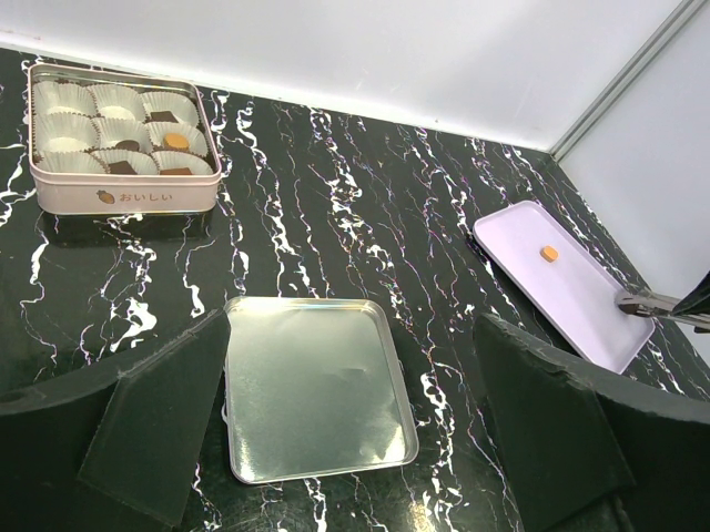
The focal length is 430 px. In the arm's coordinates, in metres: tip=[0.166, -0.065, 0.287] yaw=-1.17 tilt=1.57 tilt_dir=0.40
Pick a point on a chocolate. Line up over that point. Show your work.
Chocolate: pixel (122, 166)
Going straight down, the gripper lands at: (228, 500)
Gap right in the picture ≈ -0.186 m
Gap up in the picture ≈ 0.318 m
Picture right, in the arm's axes = (cos(yaw), sin(yaw)) = (cos(-1.17), sin(-1.17)) = (0.390, -0.921)
Picture up, in the arm's axes = (-sin(yaw), cos(yaw)) = (0.921, 0.390)
Move = gap right × picture right + gap up × picture up = -0.186 × (0.390, -0.921) + 0.318 × (0.921, 0.390) = (0.220, 0.295) m
Goal = tip + move = (0.166, -0.065) + (0.220, 0.295) = (0.386, 0.230) m
Distance to move = √(0.220² + 0.295²) = 0.368 m
Lined up already (within 0.02 m)? 0.368 ≥ 0.02, so no
